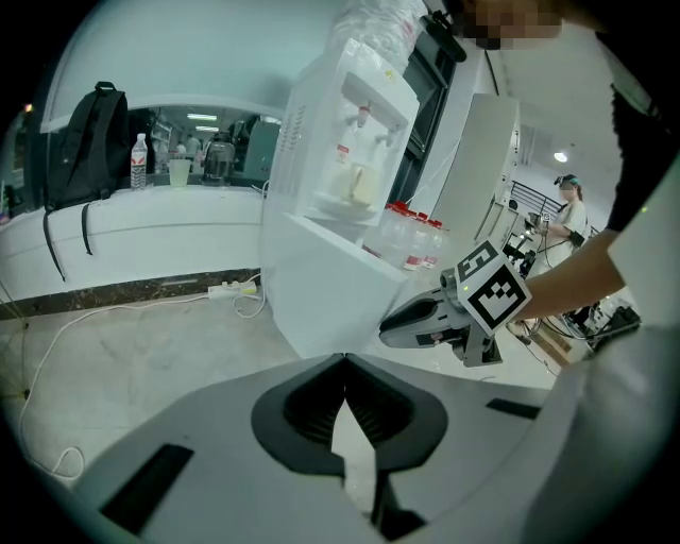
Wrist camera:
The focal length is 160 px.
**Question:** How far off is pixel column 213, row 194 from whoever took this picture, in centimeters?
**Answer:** Roughly 41.0 cm.

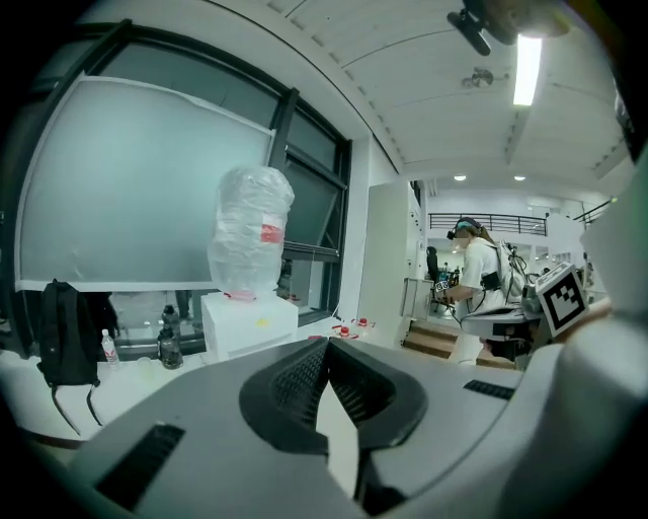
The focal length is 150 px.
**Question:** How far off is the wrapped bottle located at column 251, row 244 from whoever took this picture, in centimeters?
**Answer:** Roughly 43.7 cm.

